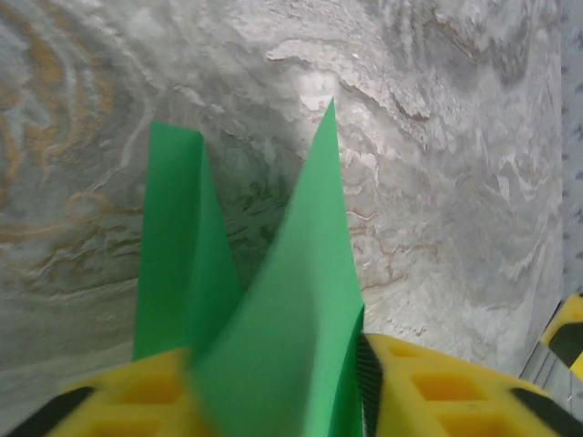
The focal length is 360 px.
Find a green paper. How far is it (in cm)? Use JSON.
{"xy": [187, 282], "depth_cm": 10.4}
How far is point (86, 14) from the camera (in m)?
0.09
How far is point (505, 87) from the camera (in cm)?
29.6
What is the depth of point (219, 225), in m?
0.11
